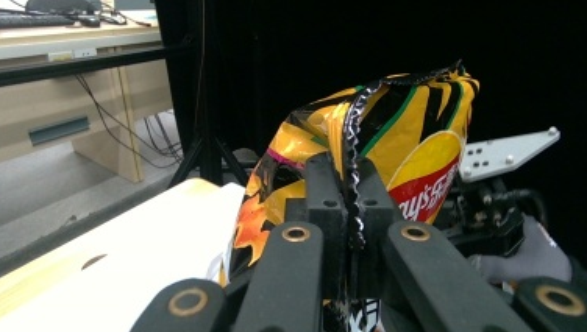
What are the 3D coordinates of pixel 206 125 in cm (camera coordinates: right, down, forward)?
(-37.9, -17.9, 149.4)

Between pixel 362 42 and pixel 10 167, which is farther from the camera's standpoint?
pixel 10 167

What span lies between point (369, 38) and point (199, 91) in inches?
28.20

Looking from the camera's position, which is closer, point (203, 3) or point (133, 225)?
point (133, 225)

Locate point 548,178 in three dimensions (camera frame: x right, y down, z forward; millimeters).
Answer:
(795, 39, 1026)

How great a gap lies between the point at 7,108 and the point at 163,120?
28.71 inches

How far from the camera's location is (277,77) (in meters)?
1.451

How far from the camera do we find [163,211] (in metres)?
0.595

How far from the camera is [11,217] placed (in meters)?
1.424

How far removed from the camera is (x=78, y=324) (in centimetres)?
38.6

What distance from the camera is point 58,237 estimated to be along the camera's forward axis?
1.342m

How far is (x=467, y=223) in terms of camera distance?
0.959 ft

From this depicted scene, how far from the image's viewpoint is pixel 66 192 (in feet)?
5.225

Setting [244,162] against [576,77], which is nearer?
[576,77]

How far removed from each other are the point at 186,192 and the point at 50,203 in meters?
1.239

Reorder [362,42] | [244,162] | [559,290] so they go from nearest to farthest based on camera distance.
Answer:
1. [559,290]
2. [362,42]
3. [244,162]

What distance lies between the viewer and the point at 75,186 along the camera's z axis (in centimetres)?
164.6

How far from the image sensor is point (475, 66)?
1.008m

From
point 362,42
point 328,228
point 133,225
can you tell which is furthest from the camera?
point 362,42

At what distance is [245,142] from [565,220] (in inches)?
51.73

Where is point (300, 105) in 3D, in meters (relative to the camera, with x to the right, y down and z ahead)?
(0.031, -0.260, 1.440)

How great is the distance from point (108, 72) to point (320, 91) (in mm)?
883

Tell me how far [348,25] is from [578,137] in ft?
2.576
